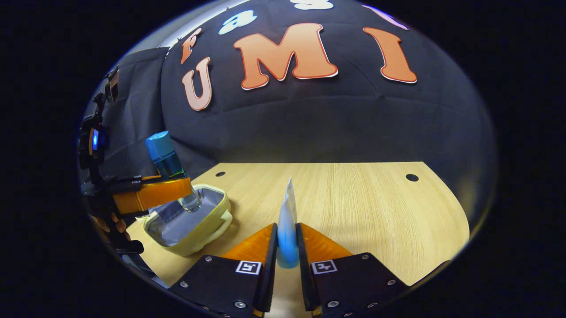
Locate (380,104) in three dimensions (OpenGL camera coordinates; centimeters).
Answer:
(32.7, 22.7, -36.4)

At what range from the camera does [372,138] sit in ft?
1.48

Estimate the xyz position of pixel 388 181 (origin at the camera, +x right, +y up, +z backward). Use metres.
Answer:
(0.350, -0.071, -0.379)

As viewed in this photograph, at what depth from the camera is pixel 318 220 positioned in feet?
1.03

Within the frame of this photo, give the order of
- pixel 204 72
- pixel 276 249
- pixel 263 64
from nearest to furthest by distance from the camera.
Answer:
pixel 276 249 < pixel 263 64 < pixel 204 72

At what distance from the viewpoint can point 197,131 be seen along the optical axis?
68.4 centimetres

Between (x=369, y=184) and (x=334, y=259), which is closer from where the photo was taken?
(x=334, y=259)

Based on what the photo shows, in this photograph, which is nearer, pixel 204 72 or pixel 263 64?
pixel 263 64

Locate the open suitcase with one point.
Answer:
[194,223]

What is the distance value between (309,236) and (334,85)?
18.90 inches

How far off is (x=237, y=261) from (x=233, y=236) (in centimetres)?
29.1

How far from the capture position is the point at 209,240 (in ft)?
0.87

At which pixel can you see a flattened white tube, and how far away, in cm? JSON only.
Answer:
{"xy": [287, 229], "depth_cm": 12.1}

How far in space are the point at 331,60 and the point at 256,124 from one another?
0.41 m

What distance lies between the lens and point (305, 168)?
1.891 feet

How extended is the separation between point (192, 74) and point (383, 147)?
1.00 metres

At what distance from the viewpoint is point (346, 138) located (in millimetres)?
487

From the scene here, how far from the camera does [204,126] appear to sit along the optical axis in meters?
0.65

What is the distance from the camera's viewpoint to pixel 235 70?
440mm
